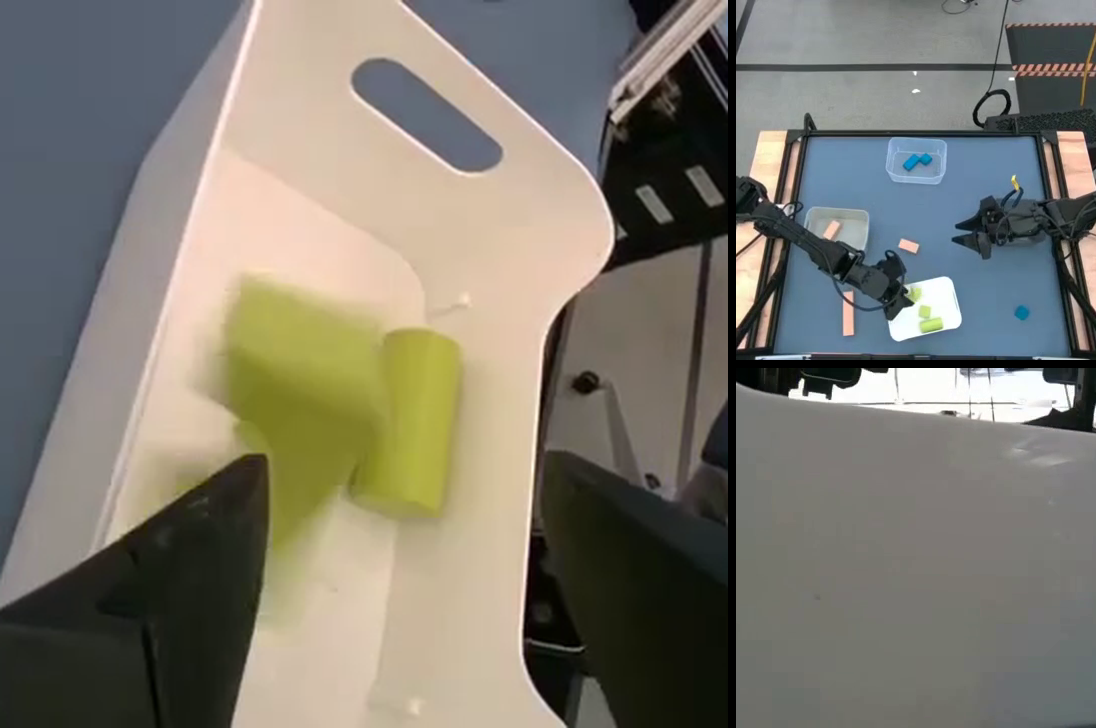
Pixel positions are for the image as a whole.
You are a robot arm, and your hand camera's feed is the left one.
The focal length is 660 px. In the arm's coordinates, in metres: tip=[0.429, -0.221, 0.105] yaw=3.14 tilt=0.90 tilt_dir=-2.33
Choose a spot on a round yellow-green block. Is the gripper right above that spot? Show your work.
Round yellow-green block: at (409, 414)
Going straight down, the gripper lands at: (153, 508)
Error right in the picture ≈ 0.073 m
Error up in the picture ≈ 0.031 m
Picture right, in the arm's axes = (cos(yaw), sin(yaw)) = (cos(3.14), sin(3.14)) = (-1.000, 0.002)
Picture up, in the arm's axes = (-sin(yaw), cos(yaw)) = (-0.002, -1.000)
Move = error right × picture right + error up × picture up = 0.073 × (-1.000, 0.002) + 0.031 × (-0.002, -1.000) = (-0.073, -0.031) m
Goal = tip + move = (0.429, -0.221) + (-0.073, -0.031) = (0.356, -0.252) m
Distance to move = √((-0.073)² + (-0.031)²) = 0.079 m
Lined up (within 0.02 m)? 0.079 ≥ 0.02, so no
